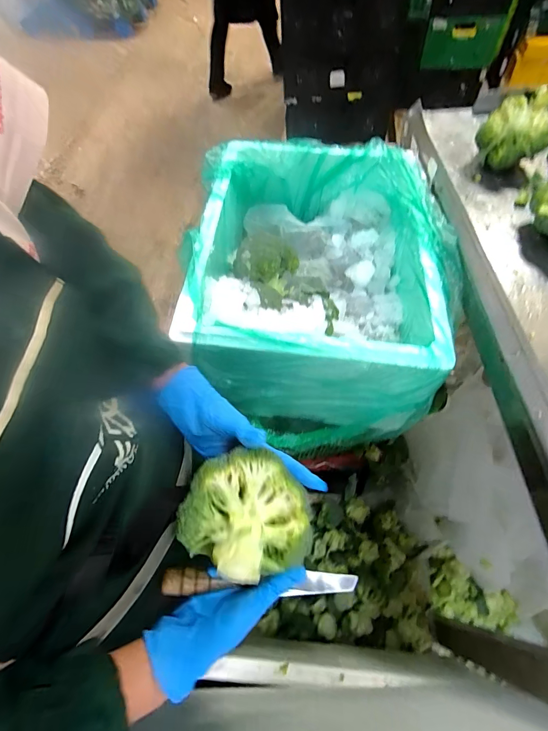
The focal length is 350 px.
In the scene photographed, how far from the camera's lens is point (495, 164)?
640 millimetres

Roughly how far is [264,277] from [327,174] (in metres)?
0.310

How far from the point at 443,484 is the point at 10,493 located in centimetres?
82.2

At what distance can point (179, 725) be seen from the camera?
0.404 meters

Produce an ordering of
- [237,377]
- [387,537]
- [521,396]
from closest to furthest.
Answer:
[521,396] < [237,377] < [387,537]

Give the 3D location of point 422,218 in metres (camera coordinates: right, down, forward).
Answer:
(0.259, -0.256, 0.606)

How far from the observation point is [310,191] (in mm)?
801

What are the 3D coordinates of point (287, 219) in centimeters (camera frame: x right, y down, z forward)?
(3.1, -32.5, 77.7)

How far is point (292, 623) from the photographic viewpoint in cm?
79.8

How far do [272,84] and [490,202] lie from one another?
2.294 m

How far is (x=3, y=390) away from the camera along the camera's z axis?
7.84 inches

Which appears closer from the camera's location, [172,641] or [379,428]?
[172,641]

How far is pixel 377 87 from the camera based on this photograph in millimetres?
1558

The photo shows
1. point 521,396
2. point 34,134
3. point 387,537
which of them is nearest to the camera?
point 34,134

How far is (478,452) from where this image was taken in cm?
75.2

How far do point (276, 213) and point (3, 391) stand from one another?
696mm

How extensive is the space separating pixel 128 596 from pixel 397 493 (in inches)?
26.62

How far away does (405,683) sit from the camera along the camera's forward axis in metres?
0.490

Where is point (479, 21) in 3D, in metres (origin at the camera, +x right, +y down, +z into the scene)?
(0.802, -1.343, 1.355)

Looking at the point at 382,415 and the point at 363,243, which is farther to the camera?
the point at 363,243

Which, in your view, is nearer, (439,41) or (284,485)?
(284,485)

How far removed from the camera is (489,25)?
1343 millimetres

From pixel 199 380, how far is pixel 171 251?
1.726 metres
